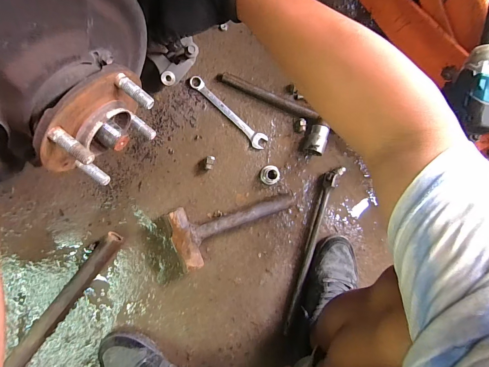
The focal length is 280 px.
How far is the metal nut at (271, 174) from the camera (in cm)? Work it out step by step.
Opposite edges: (259, 175), (280, 175)
Real size across the line of sight ≈ 4.5 cm
Apparent size = 280 - 259 = 21 px
Distance = focal length * real size / apparent size = 280 * 4.5 / 21 = 60.0 cm
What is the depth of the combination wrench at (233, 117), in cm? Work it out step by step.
Opposite edges: (188, 80), (263, 147)
Real size across the line of sight ≈ 21.4 cm
Apparent size = sqrt((263 - 188)^2 + (147 - 80)^2) = 101 px
Distance = focal length * real size / apparent size = 280 * 21.4 / 101 = 59.3 cm
